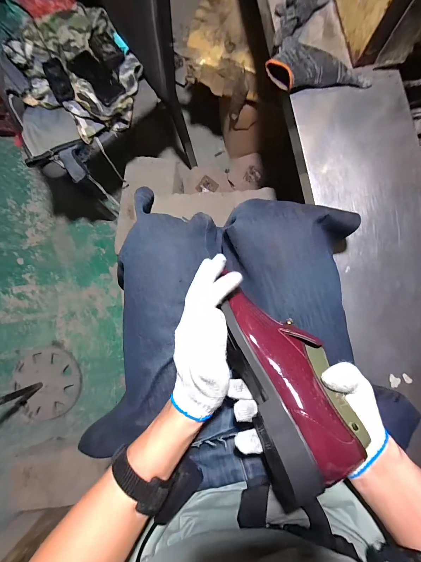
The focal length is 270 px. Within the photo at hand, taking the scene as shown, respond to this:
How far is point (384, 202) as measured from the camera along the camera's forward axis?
477 mm

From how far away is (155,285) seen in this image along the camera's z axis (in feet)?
1.202

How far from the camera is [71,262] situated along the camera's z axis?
3.984 ft

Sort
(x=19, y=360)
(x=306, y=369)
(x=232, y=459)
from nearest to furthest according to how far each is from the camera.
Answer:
1. (x=306, y=369)
2. (x=232, y=459)
3. (x=19, y=360)

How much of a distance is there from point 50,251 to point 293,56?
1188 millimetres

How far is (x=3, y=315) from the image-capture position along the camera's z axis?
1196mm

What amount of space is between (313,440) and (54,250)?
130.5 centimetres

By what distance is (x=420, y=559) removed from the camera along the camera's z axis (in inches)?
10.83

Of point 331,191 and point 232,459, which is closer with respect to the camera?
point 232,459

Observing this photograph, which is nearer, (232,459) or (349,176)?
(232,459)

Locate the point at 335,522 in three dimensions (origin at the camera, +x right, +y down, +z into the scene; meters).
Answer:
(0.152, 0.294, 0.323)

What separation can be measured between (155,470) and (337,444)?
0.616ft

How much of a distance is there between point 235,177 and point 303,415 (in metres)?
1.106

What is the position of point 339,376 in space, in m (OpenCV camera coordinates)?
(0.140, 0.104, 0.290)

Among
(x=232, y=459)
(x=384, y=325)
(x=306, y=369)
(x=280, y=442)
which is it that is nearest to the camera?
(x=280, y=442)

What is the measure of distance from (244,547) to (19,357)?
4.060 feet

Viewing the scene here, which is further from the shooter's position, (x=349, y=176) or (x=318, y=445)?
(x=349, y=176)

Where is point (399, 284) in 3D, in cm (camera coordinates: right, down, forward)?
(32.9, 0.6, 46.3)

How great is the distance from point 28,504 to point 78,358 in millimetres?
537

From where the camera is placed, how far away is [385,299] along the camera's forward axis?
0.463 m

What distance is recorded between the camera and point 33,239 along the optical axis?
4.056ft

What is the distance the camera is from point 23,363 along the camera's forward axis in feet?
3.768

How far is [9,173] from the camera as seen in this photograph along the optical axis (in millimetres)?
1259
